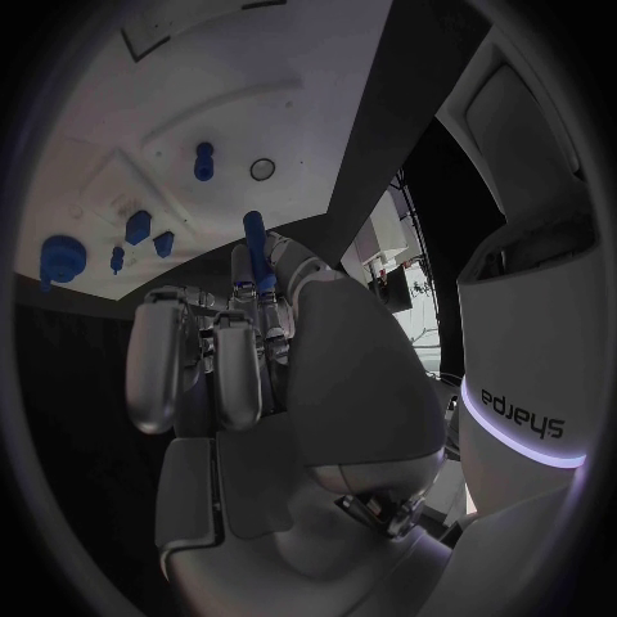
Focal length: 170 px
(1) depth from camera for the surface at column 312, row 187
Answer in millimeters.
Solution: 180 millimeters.
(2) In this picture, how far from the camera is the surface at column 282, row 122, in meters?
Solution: 0.097 meters.
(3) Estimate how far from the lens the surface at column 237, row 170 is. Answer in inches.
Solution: 4.8 inches.
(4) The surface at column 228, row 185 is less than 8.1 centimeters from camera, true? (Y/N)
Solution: N.
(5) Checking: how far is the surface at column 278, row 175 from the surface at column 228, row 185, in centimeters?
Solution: 4.7 centimeters.
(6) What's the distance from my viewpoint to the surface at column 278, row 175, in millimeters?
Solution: 144 millimeters.
